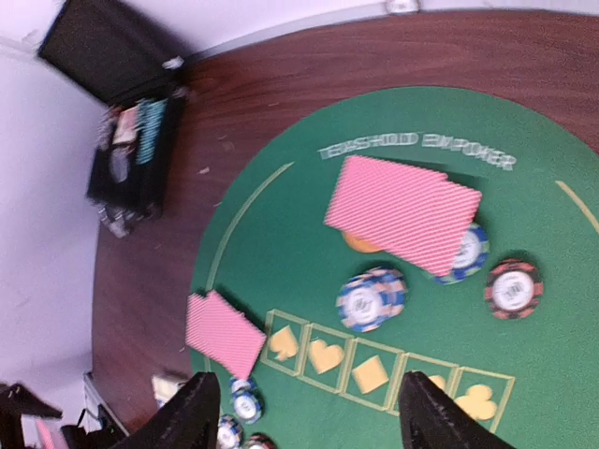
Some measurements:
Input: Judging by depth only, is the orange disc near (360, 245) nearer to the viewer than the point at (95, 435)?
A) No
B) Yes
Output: B
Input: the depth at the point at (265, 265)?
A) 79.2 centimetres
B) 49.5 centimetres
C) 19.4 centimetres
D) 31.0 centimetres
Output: D
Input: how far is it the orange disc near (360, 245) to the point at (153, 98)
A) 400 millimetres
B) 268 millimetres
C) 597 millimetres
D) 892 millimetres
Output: A
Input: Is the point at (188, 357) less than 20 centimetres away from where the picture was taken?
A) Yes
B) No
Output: B
